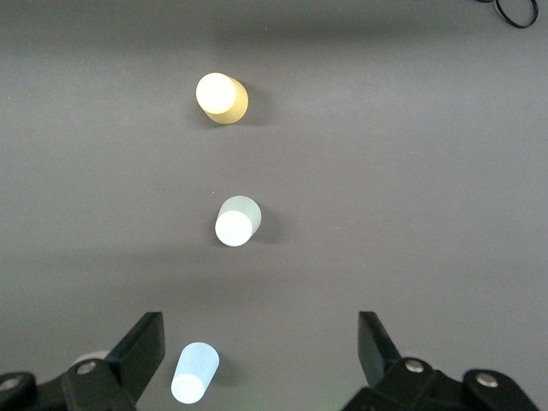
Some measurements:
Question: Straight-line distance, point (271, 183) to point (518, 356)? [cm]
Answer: The real-world distance between point (271, 183) and point (518, 356) is approximately 58.4 cm.

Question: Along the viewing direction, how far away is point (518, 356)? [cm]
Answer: From the viewpoint of this photo, point (518, 356) is 63.5 cm away.

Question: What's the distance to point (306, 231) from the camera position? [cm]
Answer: The camera sees point (306, 231) at a depth of 59.6 cm.

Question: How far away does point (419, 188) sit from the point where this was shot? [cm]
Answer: From where the picture was taken, point (419, 188) is about 57.9 cm away.

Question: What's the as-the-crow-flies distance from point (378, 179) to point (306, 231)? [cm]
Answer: Between point (378, 179) and point (306, 231), the distance is 15.7 cm.

